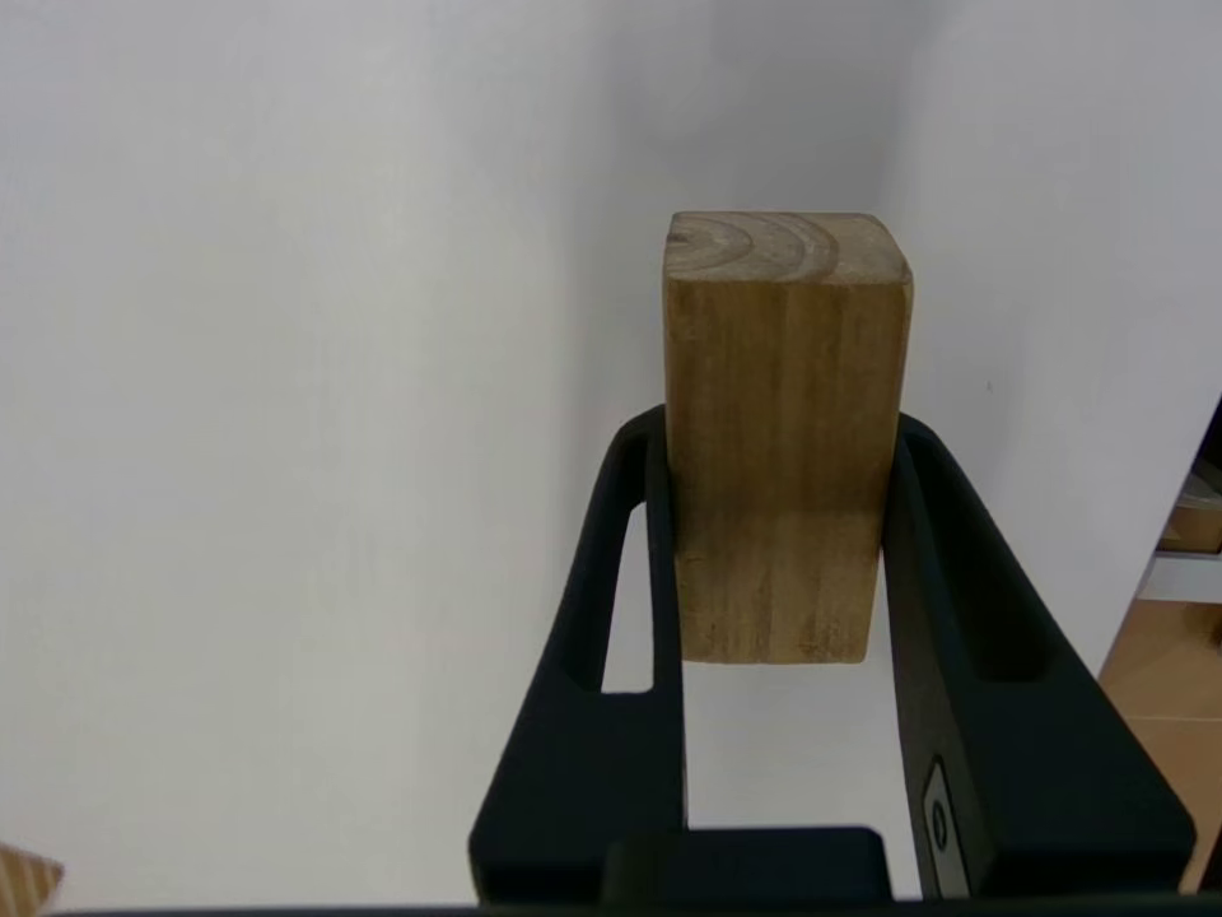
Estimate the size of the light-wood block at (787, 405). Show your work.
True span ≈ 6.2 cm
Opposite edges: (787, 214), (787, 662)
Span in pixels = 662 - 214 = 448 px
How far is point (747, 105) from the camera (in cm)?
16.6
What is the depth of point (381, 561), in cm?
20.2
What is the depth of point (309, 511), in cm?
19.4
